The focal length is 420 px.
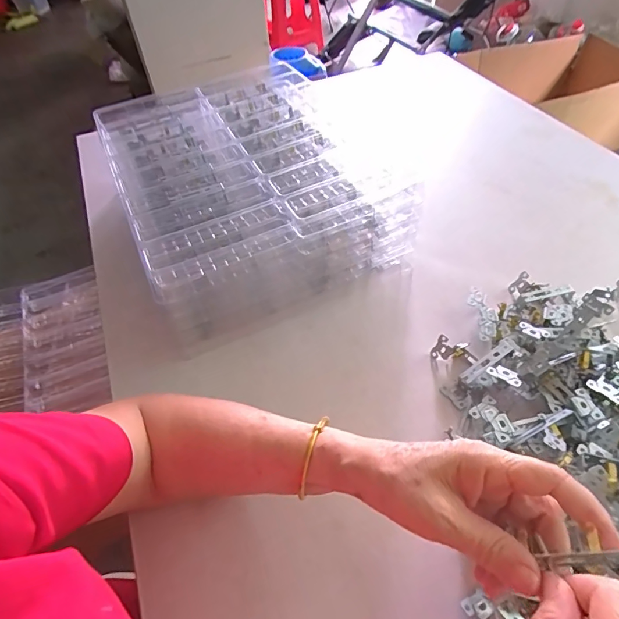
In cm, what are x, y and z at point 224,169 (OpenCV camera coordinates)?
(-11.5, -18.9, 56.8)

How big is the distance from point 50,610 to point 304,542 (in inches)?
8.33

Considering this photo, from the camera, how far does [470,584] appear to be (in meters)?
0.36

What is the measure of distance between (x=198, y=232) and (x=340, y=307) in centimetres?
20.6

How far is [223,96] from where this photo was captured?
2.300 ft

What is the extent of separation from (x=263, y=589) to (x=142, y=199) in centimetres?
46.7

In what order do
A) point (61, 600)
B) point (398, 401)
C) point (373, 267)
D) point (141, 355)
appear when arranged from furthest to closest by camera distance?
point (373, 267) > point (141, 355) > point (398, 401) > point (61, 600)

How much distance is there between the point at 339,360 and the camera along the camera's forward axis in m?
0.50

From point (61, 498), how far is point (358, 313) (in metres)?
0.38

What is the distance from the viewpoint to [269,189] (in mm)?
543

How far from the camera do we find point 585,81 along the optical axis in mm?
2278

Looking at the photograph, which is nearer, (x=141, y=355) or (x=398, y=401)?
(x=398, y=401)

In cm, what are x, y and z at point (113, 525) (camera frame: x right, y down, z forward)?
(-24.9, 27.4, 53.5)

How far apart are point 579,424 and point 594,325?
15.0cm

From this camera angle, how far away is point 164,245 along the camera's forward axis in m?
0.49

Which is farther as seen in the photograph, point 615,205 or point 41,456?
point 615,205

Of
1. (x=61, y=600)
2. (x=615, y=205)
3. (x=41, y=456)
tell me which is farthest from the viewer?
(x=615, y=205)

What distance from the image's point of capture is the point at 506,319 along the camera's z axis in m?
0.54

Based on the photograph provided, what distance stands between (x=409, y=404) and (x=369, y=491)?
20.0 cm

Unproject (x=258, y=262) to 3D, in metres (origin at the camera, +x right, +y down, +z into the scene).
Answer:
(-0.060, -0.056, 0.496)

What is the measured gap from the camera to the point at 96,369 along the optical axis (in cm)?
79.3

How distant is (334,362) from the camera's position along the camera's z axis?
0.50m
